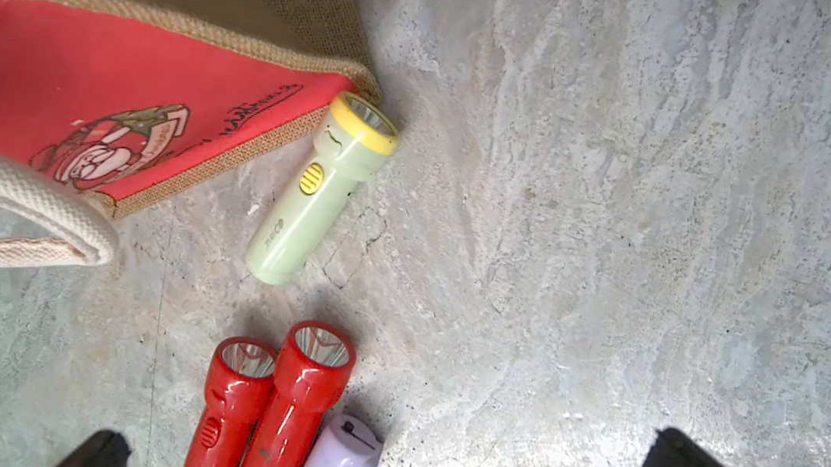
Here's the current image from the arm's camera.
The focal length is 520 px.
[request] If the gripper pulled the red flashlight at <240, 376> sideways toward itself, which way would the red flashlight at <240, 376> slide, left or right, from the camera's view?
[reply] right
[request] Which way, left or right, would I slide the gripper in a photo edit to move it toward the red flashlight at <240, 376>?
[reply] left
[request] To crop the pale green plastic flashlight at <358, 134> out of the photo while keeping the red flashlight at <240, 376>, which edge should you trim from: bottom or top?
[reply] top
